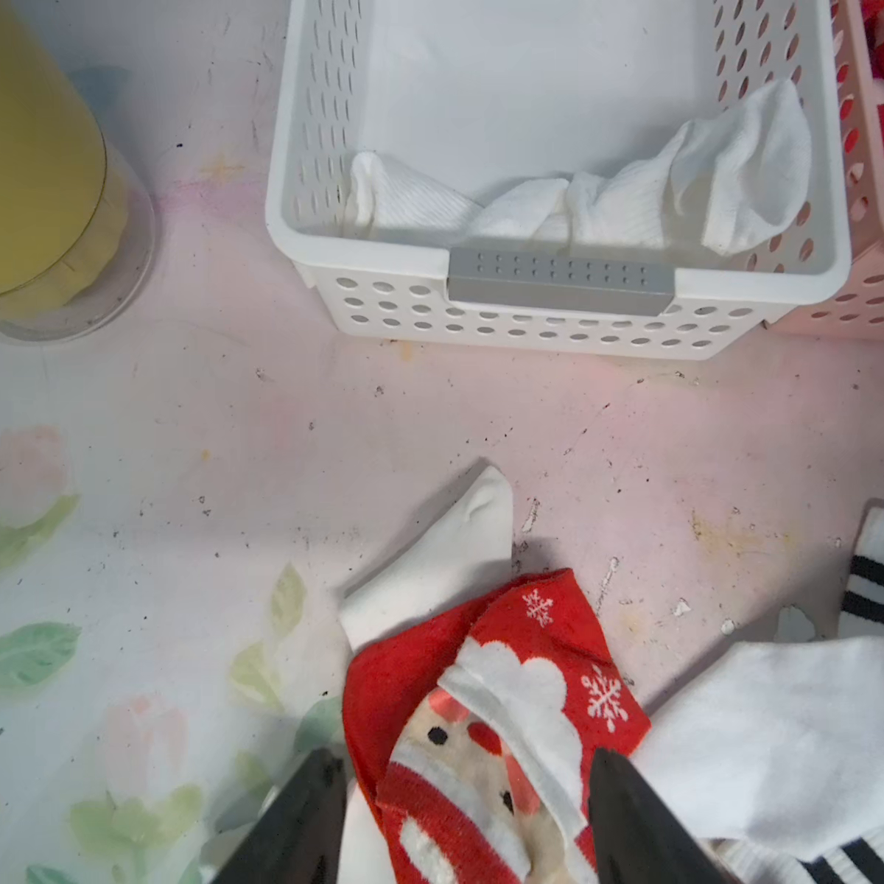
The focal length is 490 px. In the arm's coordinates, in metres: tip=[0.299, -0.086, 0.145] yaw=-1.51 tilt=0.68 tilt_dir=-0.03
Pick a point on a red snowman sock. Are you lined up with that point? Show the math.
Red snowman sock: pixel (511, 711)
Spot straight below the gripper: (450, 665)
Gap right in the picture ≈ 0.023 m
Gap up in the picture ≈ -0.014 m
Picture right, in the arm's axes = (cos(yaw), sin(yaw)) = (cos(-1.51), sin(-1.51)) = (0.061, -0.998)
Picture up, in the arm's axes = (-sin(yaw), cos(yaw)) = (0.998, 0.061)
Move = gap right · picture right + gap up · picture up = 0.023 · (0.061, -0.998) + (-0.014) · (0.998, 0.061) = (-0.013, -0.024) m
Goal = tip + move = (0.299, -0.086) + (-0.013, -0.024) = (0.286, -0.110) m
Length of the move = √((-0.013)² + (-0.024)²) = 0.027 m
Lined up (within 0.02 m)? 0.027 ≥ 0.02, so no
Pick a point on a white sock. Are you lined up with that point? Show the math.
White sock: pixel (695, 183)
Spot straight below the gripper: (450, 665)
Gap right in the picture ≈ 0.110 m
Gap up in the picture ≈ 0.194 m
Picture right, in the arm's axes = (cos(yaw), sin(yaw)) = (cos(-1.51), sin(-1.51)) = (0.061, -0.998)
Picture up, in the arm's axes = (-sin(yaw), cos(yaw)) = (0.998, 0.061)
Move = gap right · picture right + gap up · picture up = 0.110 · (0.061, -0.998) + 0.194 · (0.998, 0.061) = (0.200, -0.098) m
Goal = tip + move = (0.299, -0.086) + (0.200, -0.098) = (0.499, -0.184) m
Length of the move = √(0.200² + (-0.098)²) = 0.223 m
Lined up (within 0.02 m)? 0.223 ≥ 0.02, so no
